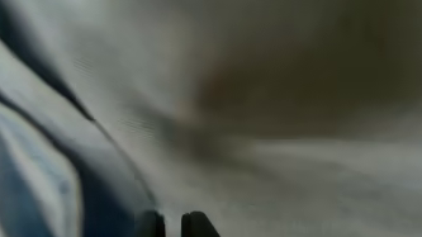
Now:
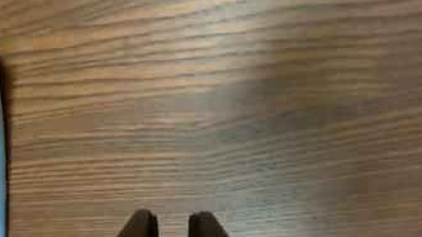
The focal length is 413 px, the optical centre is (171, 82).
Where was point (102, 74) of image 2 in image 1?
out of view
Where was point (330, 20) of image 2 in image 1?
out of view
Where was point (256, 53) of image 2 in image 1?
out of view
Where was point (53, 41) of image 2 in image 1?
out of view
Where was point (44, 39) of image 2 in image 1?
out of view
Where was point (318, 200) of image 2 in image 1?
out of view
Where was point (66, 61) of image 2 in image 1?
out of view
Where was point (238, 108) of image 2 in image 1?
out of view
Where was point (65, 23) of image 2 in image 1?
out of view
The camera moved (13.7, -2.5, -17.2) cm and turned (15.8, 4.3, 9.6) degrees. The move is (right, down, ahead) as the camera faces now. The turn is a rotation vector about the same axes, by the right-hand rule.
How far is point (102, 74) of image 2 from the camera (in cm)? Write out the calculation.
Match in image 1: out of view, so can't triangulate
Estimated depth ~ 26.2 cm
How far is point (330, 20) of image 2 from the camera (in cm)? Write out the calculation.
Match in image 1: out of view, so can't triangulate
Estimated depth ~ 22.5 cm
